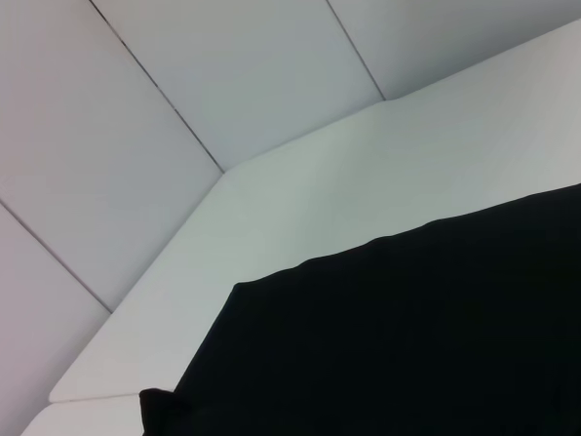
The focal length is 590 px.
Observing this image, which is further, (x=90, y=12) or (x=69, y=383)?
(x=90, y=12)

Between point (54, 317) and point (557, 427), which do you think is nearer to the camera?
point (557, 427)

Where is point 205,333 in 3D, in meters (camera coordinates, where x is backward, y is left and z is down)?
(-0.728, 0.105, 0.142)

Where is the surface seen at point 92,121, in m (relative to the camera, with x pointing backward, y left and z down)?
(-1.051, 0.347, -0.169)

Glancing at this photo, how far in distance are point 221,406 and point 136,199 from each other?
0.609 meters

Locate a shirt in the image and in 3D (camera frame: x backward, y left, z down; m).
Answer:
(422, 350), at (-0.463, -0.104, 0.104)

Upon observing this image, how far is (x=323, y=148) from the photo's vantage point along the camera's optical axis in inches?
39.60

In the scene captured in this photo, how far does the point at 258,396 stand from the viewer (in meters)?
0.546

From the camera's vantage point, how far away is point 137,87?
1.131 metres

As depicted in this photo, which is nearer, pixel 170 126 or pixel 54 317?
pixel 54 317

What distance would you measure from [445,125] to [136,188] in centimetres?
58.3

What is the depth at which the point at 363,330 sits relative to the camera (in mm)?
526

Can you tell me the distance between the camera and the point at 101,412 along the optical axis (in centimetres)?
73.2

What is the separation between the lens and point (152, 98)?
1152mm

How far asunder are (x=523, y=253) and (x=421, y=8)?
1.726 feet

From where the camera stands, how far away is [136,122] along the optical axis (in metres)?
1.118

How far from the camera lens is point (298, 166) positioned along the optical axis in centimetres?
100.7

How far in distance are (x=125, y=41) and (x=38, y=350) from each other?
57.5cm
